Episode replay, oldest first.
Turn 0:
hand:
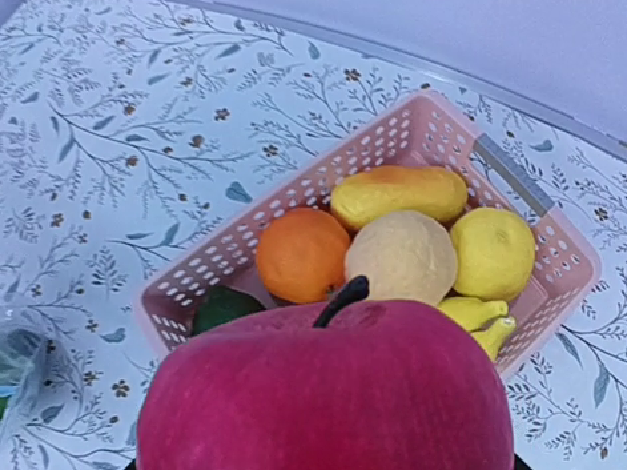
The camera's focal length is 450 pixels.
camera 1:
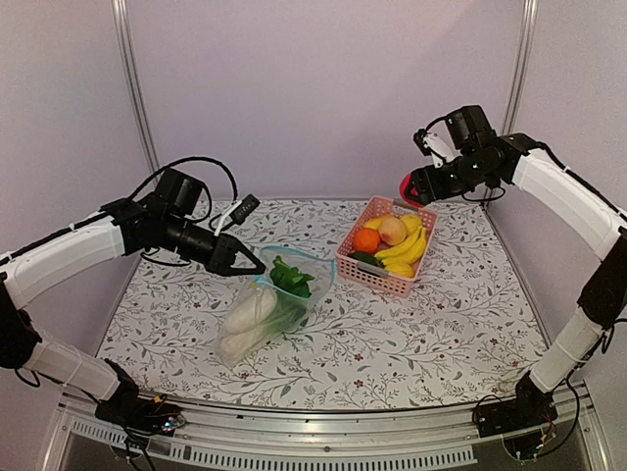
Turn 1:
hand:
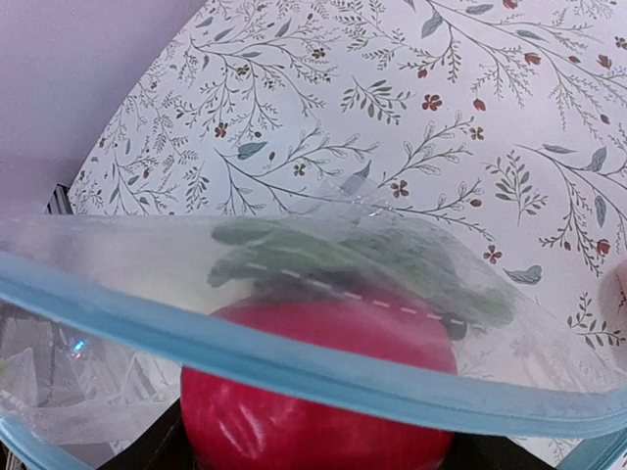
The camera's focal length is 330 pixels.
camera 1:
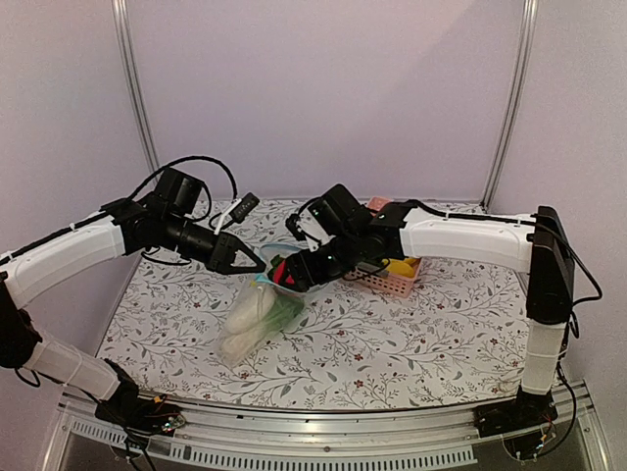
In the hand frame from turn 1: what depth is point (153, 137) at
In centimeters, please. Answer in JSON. {"value_cm": 37.2}
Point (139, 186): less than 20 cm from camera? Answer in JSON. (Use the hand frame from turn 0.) {"value": false}
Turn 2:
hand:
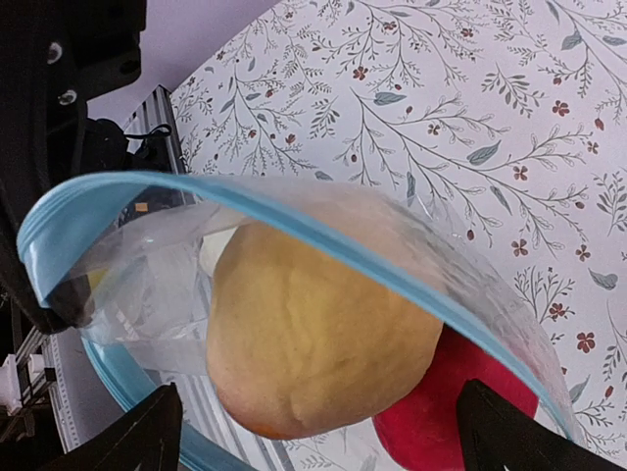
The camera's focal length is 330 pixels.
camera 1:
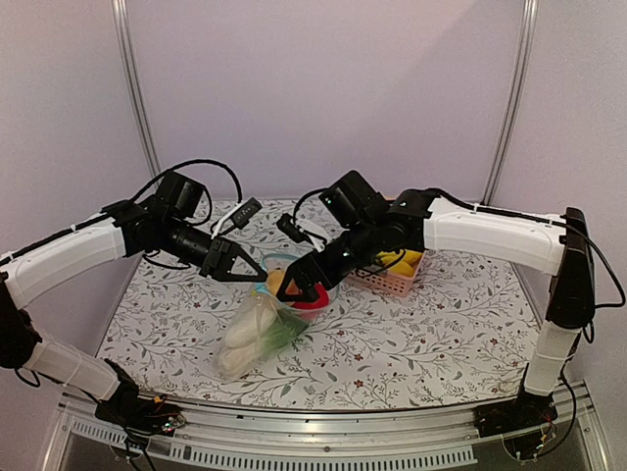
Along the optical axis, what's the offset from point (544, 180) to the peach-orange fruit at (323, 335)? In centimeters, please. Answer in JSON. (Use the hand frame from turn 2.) {"value_cm": -15.4}
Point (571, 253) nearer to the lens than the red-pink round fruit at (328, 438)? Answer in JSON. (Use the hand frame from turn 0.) {"value": false}
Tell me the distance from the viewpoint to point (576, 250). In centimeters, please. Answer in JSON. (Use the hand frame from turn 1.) {"value_cm": 18.3}
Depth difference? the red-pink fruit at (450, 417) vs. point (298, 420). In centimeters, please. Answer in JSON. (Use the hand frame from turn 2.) {"value_cm": 2.5}
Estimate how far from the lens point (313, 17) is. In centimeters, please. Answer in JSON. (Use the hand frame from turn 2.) {"value_cm": 38.5}
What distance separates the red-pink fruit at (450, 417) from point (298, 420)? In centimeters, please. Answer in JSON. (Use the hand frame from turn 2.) {"value_cm": 6.1}
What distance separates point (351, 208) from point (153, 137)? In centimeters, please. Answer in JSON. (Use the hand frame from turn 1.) {"value_cm": 27.6}
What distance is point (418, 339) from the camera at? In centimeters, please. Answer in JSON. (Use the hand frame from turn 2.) {"value_cm": 8.1}
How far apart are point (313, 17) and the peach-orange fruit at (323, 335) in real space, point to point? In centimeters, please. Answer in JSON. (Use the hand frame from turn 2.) {"value_cm": 44.2}
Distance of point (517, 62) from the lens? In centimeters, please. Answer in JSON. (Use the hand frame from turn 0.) {"value_cm": 42.5}
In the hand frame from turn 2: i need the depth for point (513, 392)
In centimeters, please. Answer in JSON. {"value_cm": 10.1}
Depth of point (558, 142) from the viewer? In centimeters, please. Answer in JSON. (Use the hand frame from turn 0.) {"value_cm": 42.1}
